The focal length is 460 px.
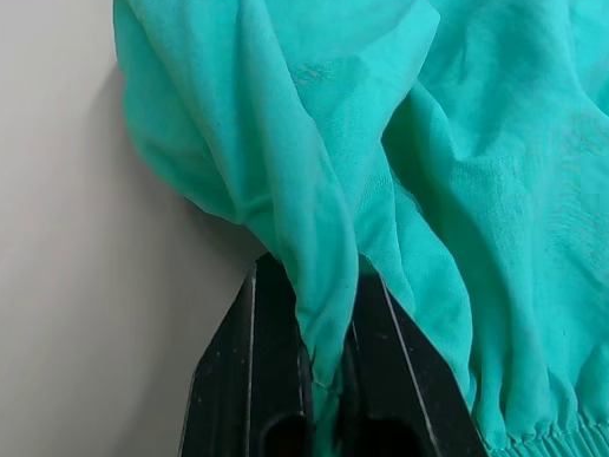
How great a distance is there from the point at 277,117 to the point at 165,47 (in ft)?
0.104

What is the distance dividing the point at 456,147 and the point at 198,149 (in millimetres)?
61

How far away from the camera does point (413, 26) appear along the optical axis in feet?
0.351

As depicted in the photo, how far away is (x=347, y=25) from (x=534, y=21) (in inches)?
2.55

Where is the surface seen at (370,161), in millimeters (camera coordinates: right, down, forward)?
(12, -13, 89)

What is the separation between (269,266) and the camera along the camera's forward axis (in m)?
0.074

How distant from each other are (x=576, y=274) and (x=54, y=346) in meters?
0.135

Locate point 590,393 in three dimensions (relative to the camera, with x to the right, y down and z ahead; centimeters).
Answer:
(6.5, 3.8, 11.0)

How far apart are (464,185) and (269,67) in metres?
0.054

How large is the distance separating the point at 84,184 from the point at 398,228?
0.103 metres

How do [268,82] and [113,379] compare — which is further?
[113,379]

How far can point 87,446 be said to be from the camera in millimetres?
107

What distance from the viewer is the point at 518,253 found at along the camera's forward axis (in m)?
0.106

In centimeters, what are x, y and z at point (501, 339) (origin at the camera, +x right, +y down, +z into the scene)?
(4.3, 2.4, 10.4)

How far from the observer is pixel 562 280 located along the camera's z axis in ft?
0.385

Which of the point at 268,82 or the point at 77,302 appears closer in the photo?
the point at 268,82

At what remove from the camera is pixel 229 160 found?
0.264ft

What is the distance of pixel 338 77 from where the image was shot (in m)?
0.089

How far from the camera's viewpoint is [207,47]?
83 millimetres

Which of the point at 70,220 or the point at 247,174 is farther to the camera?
the point at 70,220

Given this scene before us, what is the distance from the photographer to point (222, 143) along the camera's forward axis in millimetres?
80
